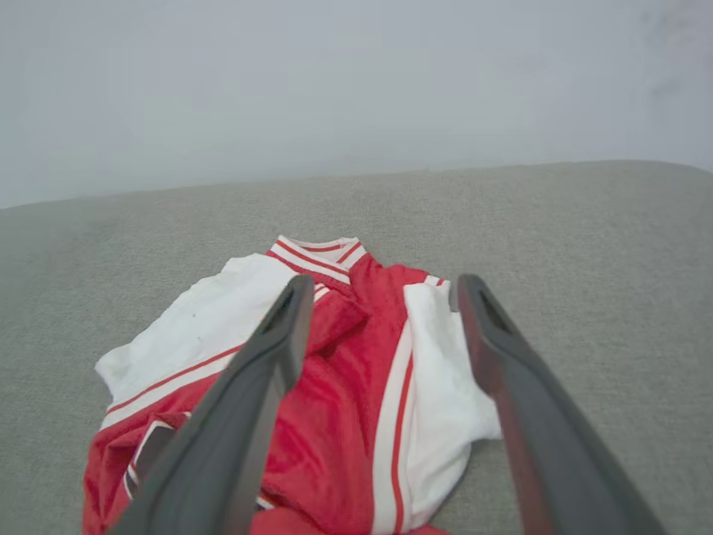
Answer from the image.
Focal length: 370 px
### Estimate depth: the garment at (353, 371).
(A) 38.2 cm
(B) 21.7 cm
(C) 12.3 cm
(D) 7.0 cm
(B) 21.7 cm

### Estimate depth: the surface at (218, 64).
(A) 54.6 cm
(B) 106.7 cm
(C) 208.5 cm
(A) 54.6 cm

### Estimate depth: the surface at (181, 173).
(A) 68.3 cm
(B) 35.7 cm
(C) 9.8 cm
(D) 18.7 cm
(A) 68.3 cm

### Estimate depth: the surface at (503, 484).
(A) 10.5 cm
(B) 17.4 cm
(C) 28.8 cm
(B) 17.4 cm

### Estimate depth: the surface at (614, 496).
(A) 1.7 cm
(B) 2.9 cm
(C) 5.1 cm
(C) 5.1 cm

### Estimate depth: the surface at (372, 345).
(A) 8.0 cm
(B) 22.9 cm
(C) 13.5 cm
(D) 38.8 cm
(B) 22.9 cm

